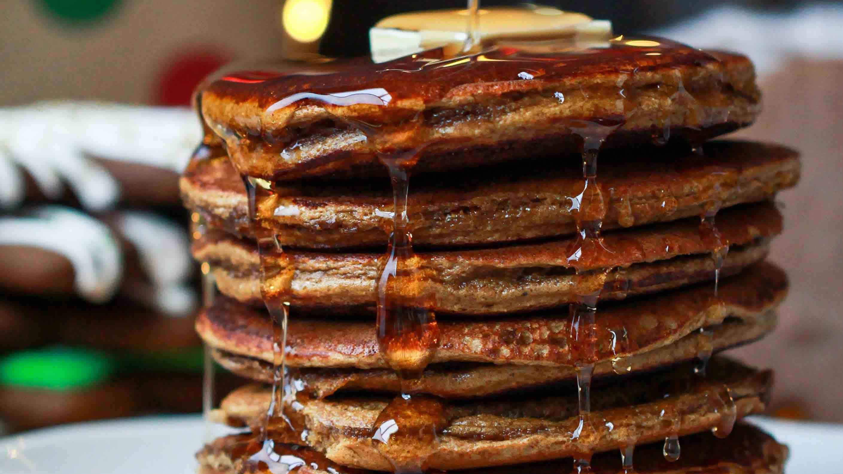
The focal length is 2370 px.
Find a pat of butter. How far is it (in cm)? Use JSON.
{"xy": [491, 29], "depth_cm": 43.1}
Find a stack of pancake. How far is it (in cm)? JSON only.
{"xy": [491, 315], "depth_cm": 39.6}
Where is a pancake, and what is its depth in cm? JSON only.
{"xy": [498, 199], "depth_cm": 39.2}
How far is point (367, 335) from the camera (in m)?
0.396
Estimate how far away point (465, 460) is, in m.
0.394
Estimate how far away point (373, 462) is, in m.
0.397
